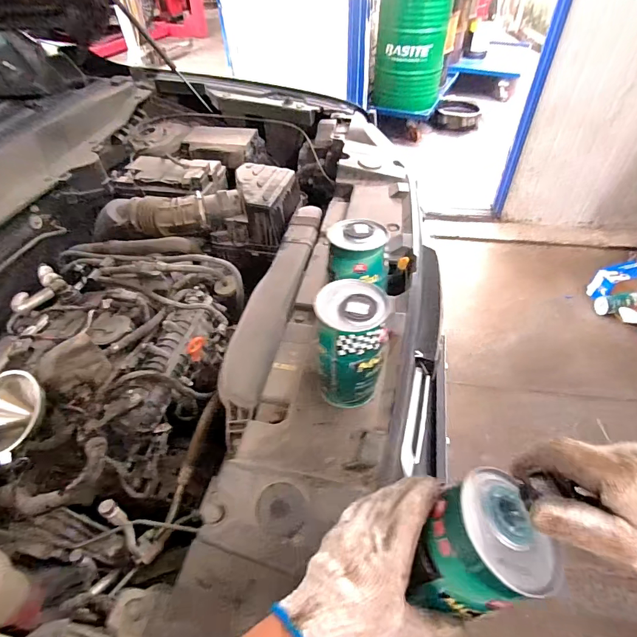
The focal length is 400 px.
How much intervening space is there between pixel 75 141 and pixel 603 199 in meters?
2.554

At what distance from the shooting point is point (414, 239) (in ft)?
2.768

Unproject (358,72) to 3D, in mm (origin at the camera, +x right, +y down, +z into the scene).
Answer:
(208, -1286, 2083)

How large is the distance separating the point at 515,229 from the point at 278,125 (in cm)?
176.6

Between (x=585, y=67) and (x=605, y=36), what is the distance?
0.132m

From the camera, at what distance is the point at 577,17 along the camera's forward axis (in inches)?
70.37

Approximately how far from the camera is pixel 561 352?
1772 mm

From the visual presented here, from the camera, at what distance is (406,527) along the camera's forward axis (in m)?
0.314

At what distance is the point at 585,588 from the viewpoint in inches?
46.08

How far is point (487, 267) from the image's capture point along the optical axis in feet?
7.223

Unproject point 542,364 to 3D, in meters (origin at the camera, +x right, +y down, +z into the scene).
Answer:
(0.996, 0.204, 1.772)

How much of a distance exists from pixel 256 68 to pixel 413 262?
1951mm

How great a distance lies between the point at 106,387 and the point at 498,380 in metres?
1.547

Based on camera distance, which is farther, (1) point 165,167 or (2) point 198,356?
(1) point 165,167

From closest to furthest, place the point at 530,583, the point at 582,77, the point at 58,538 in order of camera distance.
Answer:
the point at 530,583
the point at 58,538
the point at 582,77

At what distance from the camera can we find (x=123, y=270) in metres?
0.913

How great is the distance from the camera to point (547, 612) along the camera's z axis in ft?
3.710

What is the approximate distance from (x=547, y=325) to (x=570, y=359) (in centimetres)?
20.0

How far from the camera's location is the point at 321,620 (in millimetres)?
292

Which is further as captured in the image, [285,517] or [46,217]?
[46,217]

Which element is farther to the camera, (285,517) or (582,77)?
(582,77)

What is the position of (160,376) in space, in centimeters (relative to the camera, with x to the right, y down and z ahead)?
(-27.1, 10.0, 68.5)

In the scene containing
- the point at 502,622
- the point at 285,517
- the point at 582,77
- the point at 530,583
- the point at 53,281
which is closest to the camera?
the point at 530,583
